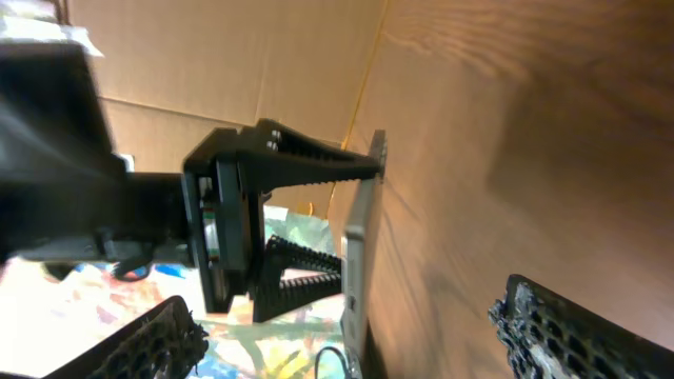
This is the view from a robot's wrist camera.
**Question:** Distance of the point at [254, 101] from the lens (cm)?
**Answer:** 74.9 centimeters

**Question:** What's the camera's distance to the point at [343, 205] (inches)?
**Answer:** 30.0 inches

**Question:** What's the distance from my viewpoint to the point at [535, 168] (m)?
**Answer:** 0.255 meters

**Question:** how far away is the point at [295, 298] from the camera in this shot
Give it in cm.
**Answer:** 21.0 centimeters

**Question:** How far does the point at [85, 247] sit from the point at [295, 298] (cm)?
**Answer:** 11.8 centimeters

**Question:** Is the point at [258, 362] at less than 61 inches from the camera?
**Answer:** yes

